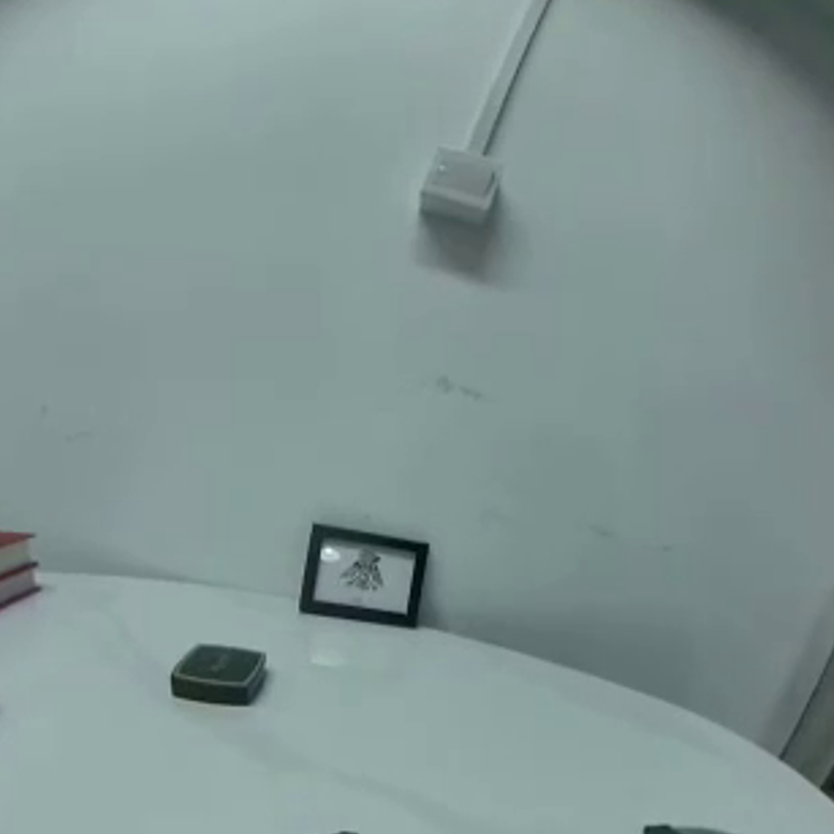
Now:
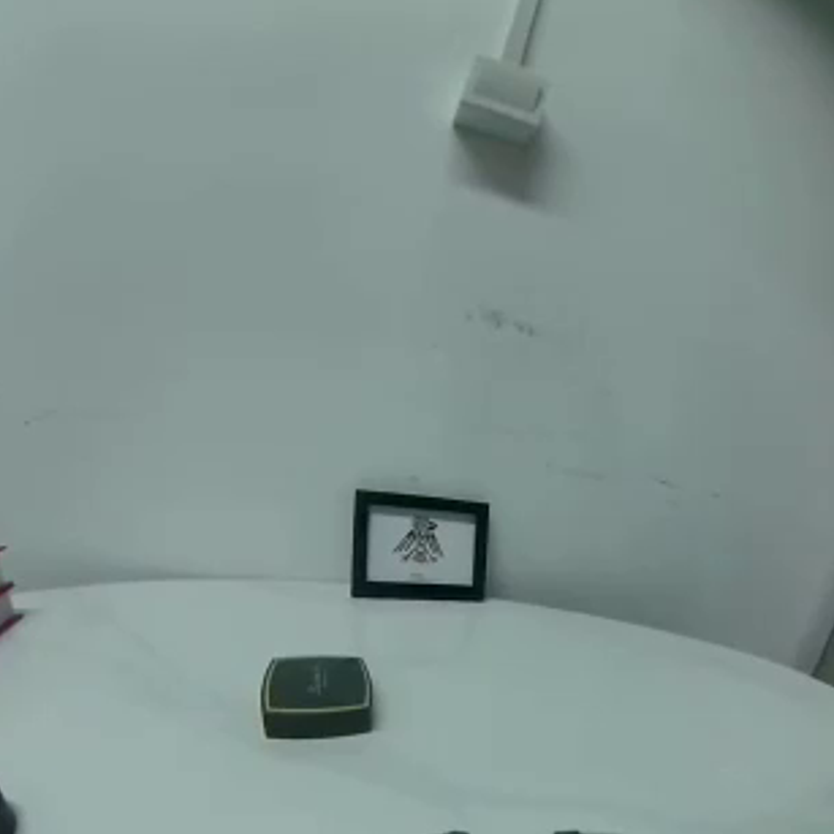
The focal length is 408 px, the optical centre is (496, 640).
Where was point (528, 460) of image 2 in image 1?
[468, 506]
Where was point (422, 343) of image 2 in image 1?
[378, 402]
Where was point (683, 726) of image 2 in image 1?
[535, 753]
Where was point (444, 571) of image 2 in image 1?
[382, 599]
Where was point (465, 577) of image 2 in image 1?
[401, 606]
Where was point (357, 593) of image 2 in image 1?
[304, 609]
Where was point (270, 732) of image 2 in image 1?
[175, 692]
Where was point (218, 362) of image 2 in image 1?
[215, 410]
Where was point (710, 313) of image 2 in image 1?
[662, 373]
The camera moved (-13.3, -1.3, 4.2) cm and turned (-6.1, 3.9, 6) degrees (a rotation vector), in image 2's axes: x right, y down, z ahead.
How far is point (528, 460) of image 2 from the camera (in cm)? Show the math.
In image 1: (468, 506)
Lens distortion: too large to triangulate
Depth by eye ≈ 46.6 cm
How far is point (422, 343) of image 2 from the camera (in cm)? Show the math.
In image 1: (378, 402)
Lens distortion: too large to triangulate
Depth by eye ≈ 37.5 cm
